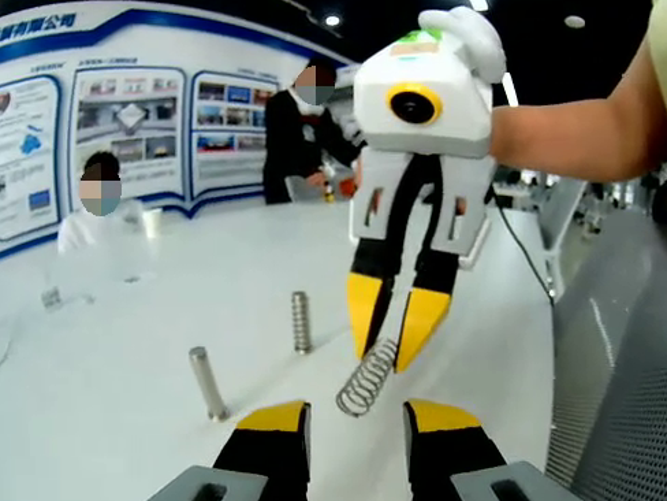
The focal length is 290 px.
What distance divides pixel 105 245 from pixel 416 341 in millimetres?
950

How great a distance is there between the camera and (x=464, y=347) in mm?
247

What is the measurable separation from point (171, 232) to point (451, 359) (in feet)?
2.94

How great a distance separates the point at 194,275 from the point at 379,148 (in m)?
0.40

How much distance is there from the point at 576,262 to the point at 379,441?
3.49 m

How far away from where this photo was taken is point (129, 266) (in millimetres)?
509

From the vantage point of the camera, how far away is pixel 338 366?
23.3 cm

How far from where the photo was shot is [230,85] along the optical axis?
7.084ft

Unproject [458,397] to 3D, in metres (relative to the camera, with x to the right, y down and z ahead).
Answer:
(0.093, 0.110, 0.183)

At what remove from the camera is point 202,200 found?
225.1 centimetres

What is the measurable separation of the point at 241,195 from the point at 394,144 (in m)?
2.58

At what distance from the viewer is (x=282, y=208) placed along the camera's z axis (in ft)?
4.10

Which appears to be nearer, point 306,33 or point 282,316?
point 282,316

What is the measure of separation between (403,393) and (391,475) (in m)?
0.07

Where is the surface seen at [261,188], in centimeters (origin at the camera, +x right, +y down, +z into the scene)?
(-69.4, -60.2, 270.4)

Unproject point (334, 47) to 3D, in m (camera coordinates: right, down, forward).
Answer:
(-0.033, -2.528, 2.971)

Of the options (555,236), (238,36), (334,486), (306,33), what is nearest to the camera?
(334,486)

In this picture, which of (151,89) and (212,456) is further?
(151,89)

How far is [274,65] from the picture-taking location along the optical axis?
2.44 meters

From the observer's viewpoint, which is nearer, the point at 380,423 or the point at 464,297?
the point at 380,423

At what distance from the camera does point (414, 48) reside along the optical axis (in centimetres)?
11.1

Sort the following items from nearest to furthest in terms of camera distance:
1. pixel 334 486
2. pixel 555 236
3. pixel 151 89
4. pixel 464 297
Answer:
pixel 334 486 → pixel 464 297 → pixel 555 236 → pixel 151 89

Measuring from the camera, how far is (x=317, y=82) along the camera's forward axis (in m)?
1.49
